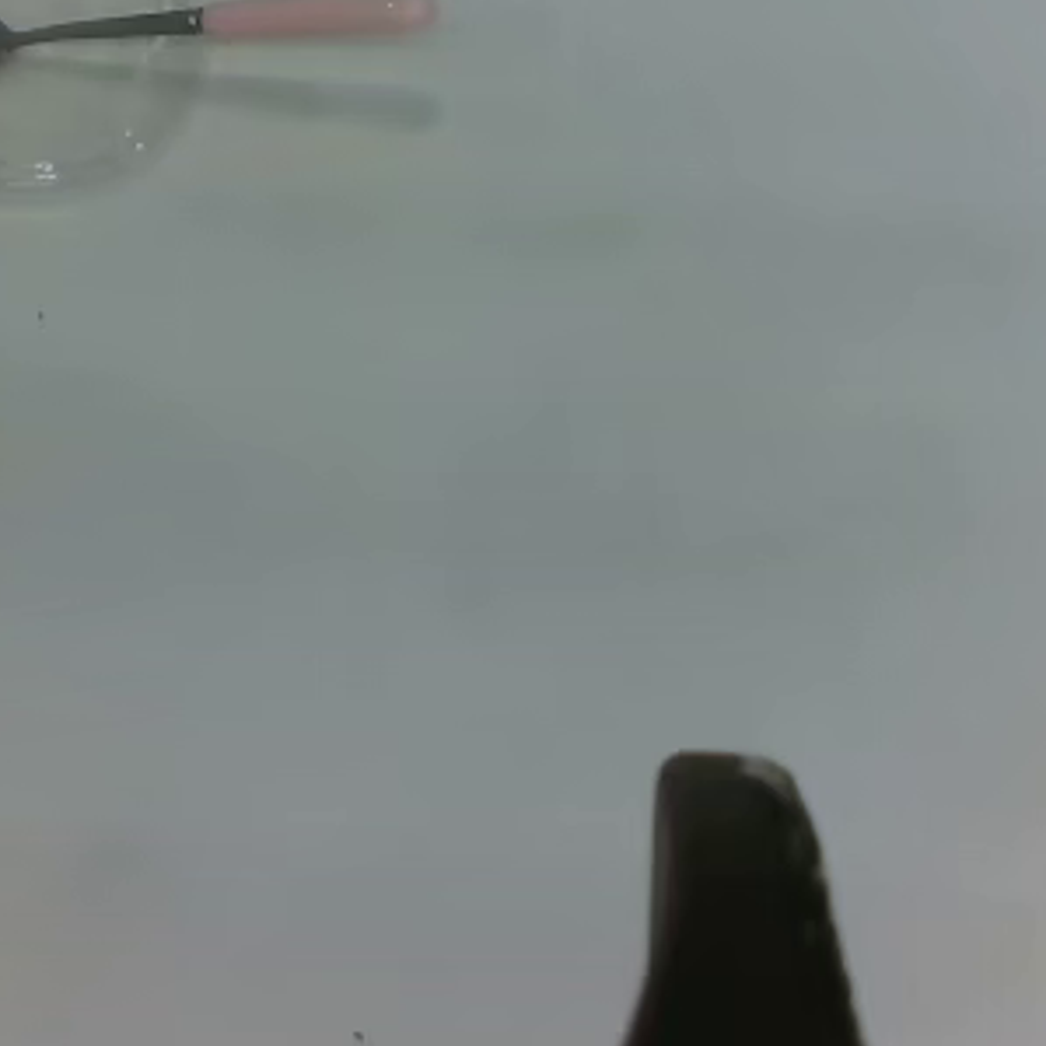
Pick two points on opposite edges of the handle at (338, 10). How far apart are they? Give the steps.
Physical span ≈ 6.0 cm
Endpoints: (203, 18), (434, 6)
Span in the image = √((434 − 203)² + (18 − 6)²) = 231 px
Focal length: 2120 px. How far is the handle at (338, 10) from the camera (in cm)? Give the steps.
Distance from the camera = focal length × physical span ÷ span in the image = 2120 × 6.0 ÷ 231 = 55.1 cm
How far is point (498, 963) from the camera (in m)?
0.444
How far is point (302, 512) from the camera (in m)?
0.490
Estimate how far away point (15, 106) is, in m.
0.540
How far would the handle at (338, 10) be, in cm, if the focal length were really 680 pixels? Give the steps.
Distance from the camera = focal length × physical span ÷ span in the image = 680 × 6.0 ÷ 231 = 17.7 cm
